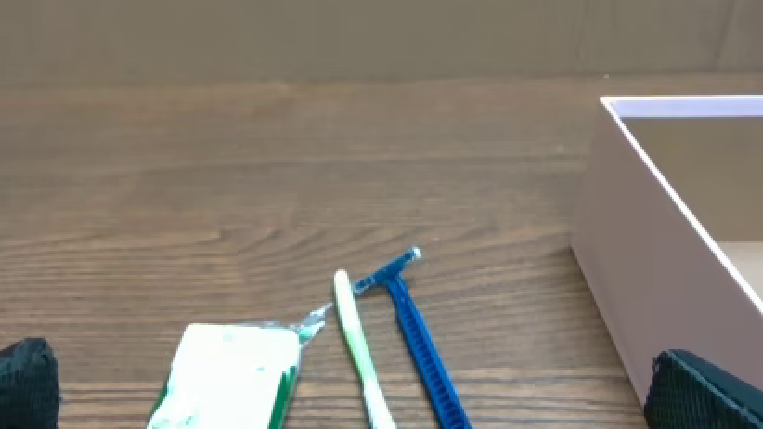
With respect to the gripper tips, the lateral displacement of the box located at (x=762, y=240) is 10.1 in to the right.
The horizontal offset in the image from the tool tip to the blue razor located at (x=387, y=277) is 0.7 in to the right.
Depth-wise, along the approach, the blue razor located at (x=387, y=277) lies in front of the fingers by 8.4 in.
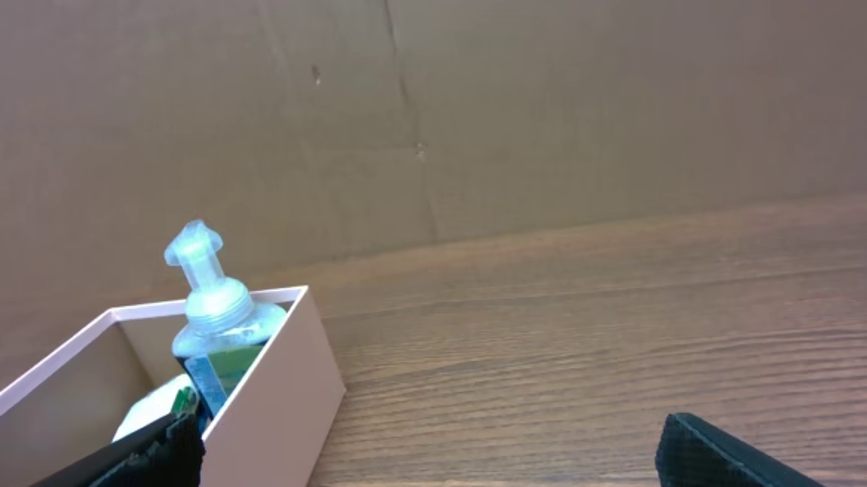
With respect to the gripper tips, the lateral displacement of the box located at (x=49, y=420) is 10.8 in to the left.
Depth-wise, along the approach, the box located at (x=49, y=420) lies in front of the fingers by 7.7 in.
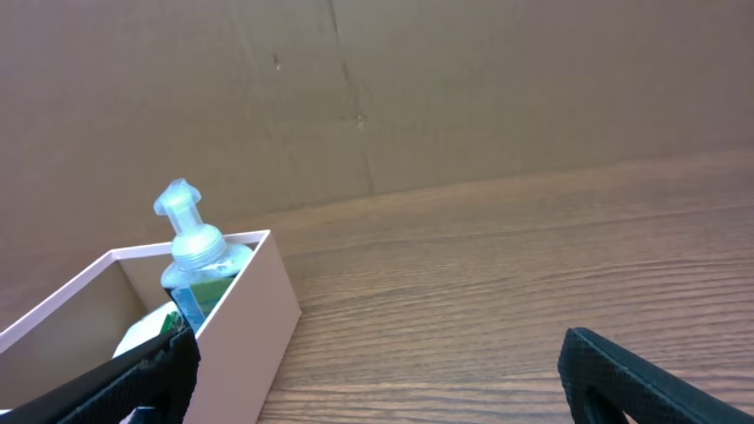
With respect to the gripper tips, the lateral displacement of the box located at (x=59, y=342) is 11.1 in to the left.
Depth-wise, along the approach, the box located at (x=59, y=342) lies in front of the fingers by 7.3 in.
